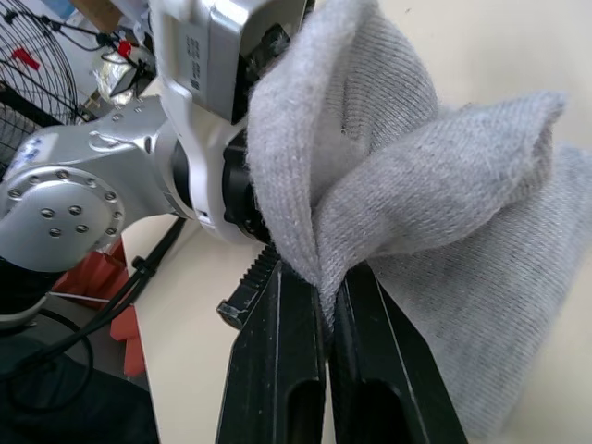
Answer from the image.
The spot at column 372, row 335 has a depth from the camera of 6 cm.
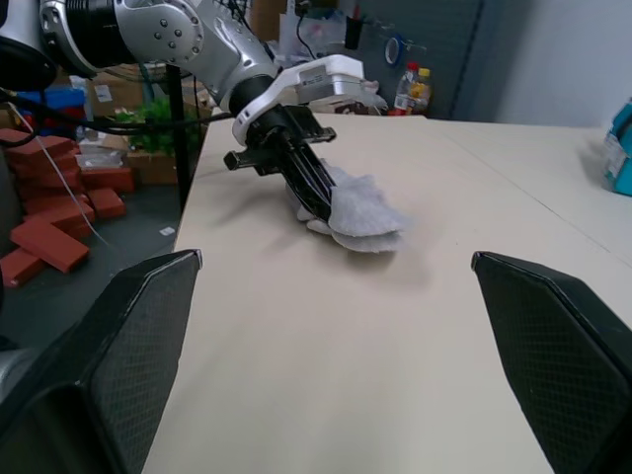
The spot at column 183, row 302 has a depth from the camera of 9 cm.
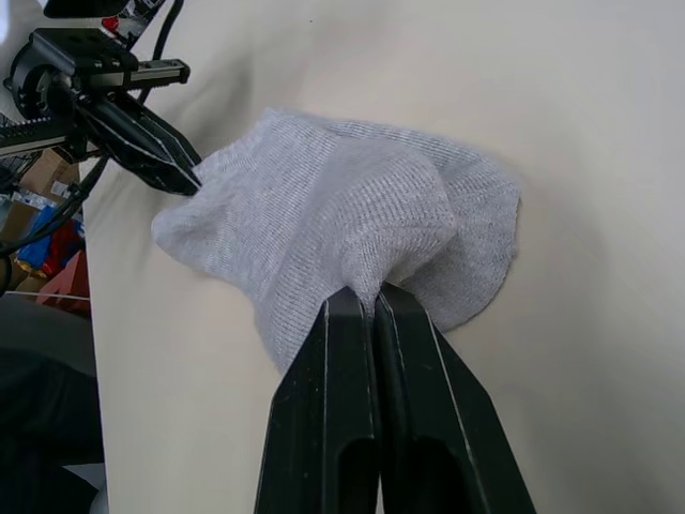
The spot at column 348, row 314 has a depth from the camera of 8 cm.
